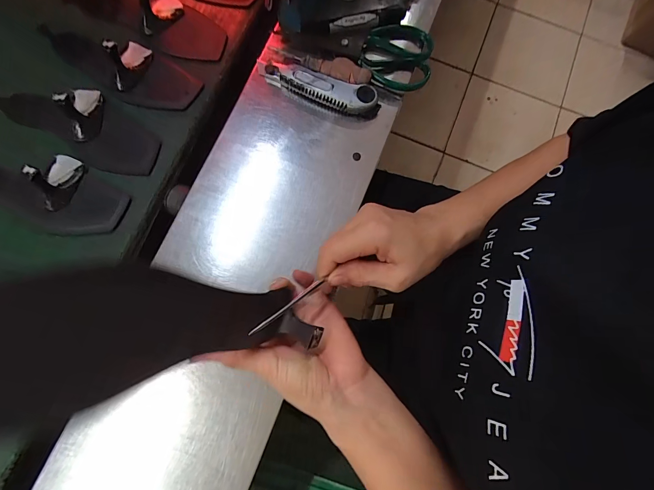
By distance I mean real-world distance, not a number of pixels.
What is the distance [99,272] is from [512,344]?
0.235 m

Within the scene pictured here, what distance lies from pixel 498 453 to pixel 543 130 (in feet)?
4.868

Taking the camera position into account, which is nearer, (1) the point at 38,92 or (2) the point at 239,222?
(2) the point at 239,222

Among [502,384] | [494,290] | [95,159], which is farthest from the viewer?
[95,159]

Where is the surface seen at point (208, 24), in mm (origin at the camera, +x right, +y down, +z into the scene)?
(-174, -325, 483)

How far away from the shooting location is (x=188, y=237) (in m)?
0.388

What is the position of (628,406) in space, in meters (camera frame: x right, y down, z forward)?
(0.171, 0.091, 0.185)

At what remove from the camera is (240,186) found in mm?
401

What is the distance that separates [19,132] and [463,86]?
1.455 m

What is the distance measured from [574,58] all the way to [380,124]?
159.6cm

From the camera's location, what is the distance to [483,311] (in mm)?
237

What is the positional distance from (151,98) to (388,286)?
0.407 m

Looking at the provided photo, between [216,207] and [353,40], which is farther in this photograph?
[353,40]

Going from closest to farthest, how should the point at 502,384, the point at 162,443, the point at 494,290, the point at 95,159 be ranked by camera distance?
the point at 502,384, the point at 494,290, the point at 162,443, the point at 95,159

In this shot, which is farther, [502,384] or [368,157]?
[368,157]

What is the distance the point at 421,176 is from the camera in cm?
143.9

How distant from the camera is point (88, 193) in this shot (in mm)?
408

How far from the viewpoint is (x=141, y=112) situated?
0.438 meters

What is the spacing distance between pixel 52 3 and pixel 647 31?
1873mm

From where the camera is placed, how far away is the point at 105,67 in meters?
0.449

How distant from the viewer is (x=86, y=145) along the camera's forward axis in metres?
0.419

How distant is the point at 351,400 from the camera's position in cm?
24.9

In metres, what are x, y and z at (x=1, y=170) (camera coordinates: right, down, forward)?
(-0.406, -0.092, 0.408)
